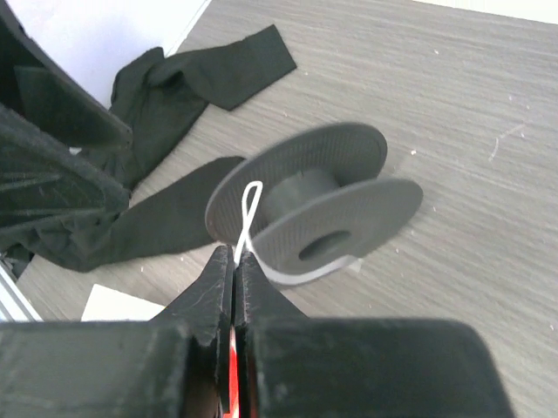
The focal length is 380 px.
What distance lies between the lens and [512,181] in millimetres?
430

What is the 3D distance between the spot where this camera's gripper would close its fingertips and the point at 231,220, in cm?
22.8

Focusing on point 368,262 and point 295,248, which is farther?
point 368,262

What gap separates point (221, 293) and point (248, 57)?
0.580m

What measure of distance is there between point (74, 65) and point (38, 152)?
592mm

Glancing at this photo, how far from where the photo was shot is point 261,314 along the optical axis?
84 mm

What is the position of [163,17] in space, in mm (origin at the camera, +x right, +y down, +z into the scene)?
(-231, -381, 733)

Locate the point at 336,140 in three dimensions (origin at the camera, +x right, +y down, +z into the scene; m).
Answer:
(0.049, -0.060, 0.338)

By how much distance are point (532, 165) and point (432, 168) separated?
97 millimetres

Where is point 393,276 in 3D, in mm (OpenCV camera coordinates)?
(127, 76, 434)

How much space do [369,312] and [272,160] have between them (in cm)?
21.7

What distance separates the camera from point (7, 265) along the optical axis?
0.646m

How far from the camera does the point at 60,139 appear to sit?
0.219 meters

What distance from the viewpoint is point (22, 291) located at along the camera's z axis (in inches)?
24.07

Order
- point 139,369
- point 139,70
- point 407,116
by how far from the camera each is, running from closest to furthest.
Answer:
point 139,369
point 407,116
point 139,70

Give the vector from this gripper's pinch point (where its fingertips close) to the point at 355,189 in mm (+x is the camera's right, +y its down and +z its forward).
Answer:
(72, -34, 134)

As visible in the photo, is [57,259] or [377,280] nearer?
[377,280]

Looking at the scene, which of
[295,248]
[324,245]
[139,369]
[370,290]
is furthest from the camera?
[370,290]

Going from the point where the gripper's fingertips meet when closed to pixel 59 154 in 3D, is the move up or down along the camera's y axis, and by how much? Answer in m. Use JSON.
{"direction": "up", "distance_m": 0.044}

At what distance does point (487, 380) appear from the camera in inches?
1.33

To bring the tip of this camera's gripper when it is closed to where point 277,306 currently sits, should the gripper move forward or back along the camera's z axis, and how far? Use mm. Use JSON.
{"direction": "back", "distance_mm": 59}

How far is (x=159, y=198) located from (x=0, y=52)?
0.393 meters

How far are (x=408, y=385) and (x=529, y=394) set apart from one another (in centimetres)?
42.5

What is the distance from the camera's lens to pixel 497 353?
14.99 inches

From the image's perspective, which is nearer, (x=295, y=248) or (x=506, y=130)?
(x=295, y=248)

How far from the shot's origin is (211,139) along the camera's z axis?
58.5 centimetres

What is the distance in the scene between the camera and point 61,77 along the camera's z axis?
0.657 ft
